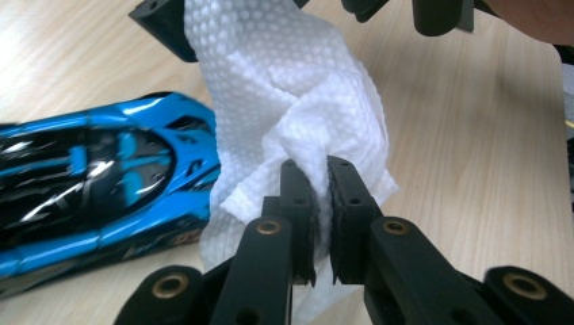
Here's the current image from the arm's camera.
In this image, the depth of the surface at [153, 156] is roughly 4.7 inches.
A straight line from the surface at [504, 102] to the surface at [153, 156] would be 9.0 inches long.
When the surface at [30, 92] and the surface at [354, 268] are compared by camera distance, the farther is the surface at [30, 92].
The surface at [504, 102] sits 8.1 inches from the camera.
